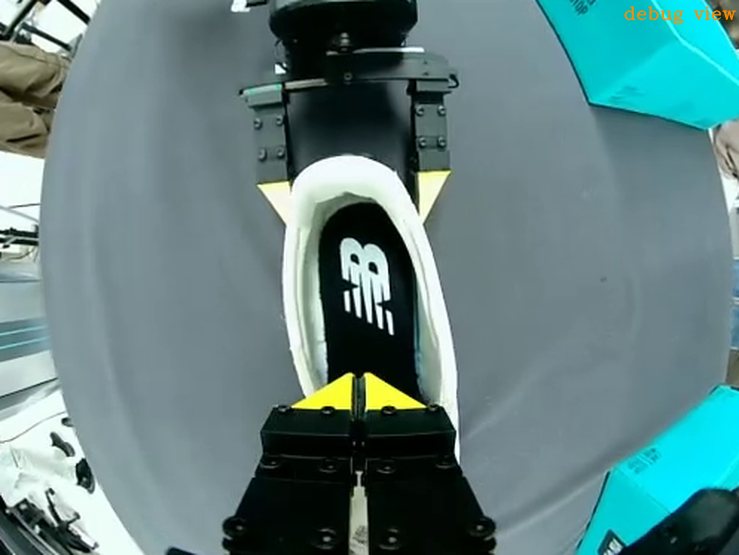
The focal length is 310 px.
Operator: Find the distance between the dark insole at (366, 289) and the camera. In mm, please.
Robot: 187 mm.
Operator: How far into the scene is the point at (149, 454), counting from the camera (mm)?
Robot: 231 mm.
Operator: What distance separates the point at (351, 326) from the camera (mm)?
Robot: 187 mm.
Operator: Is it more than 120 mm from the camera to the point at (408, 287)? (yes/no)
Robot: Yes.
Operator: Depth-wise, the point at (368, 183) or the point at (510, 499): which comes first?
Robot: The point at (368, 183).
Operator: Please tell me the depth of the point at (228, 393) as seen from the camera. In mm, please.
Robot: 228 mm.
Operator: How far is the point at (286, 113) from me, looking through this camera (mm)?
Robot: 171 mm.
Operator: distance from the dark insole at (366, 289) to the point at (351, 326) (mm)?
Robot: 24 mm.
